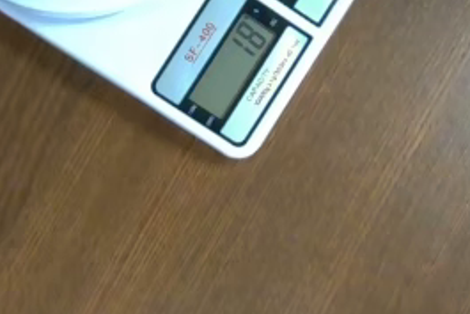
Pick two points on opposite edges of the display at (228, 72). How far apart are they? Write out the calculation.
True span ≈ 5.1 cm
Opposite edges: (205, 108), (260, 23)
Apparent span = sqrt((260 - 205)^2 + (108 - 23)^2) = 101 px
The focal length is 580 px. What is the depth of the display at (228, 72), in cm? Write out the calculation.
Depth = focal length * true span / apparent span = 580 * 5.1 / 101 = 29.3 cm
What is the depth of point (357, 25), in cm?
30.9
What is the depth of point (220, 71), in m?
0.290
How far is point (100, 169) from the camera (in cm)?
30.8
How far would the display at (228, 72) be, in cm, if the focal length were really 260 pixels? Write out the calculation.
Depth = focal length * true span / apparent span = 260 * 5.1 / 101 = 13.1 cm
